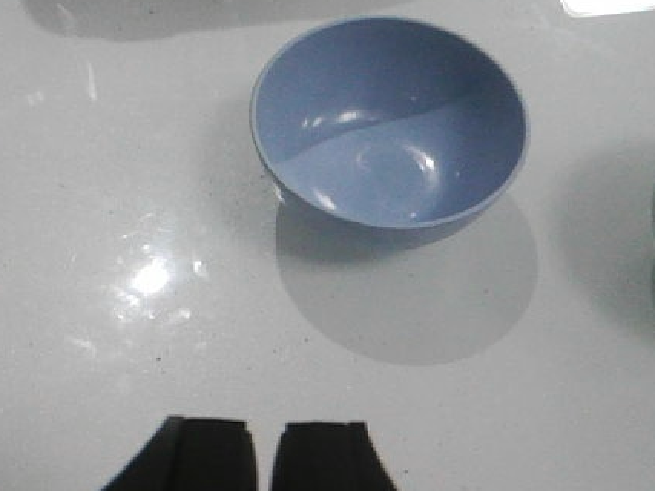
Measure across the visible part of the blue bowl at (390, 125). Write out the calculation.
Real size: about 13.3 cm
Edge pixels: (250, 115), (526, 131)
Apparent size = sqrt((526 - 250)^2 + (131 - 115)^2) = 276 px
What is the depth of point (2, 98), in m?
0.441
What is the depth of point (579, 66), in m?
0.456
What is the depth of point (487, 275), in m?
0.386
